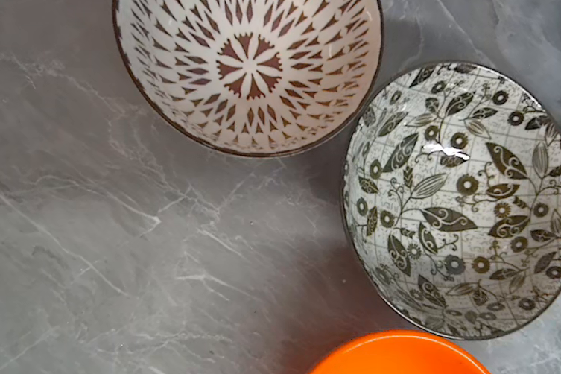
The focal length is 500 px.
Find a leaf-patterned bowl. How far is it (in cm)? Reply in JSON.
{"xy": [460, 176], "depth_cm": 26.9}
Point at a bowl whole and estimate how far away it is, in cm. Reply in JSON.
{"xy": [247, 17], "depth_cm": 25.5}
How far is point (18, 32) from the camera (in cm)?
24.6
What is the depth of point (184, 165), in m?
0.253
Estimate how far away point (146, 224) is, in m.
0.246
